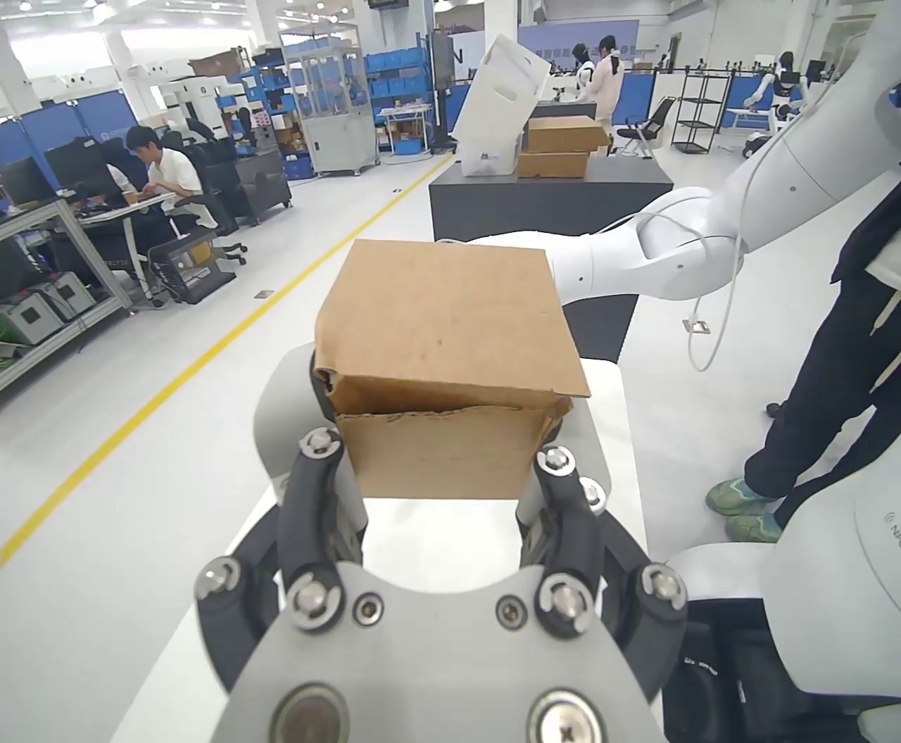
the box @ (448, 362) span across (mm) = 76
the box @ (448, 362) depth (from camera) (mm) = 97
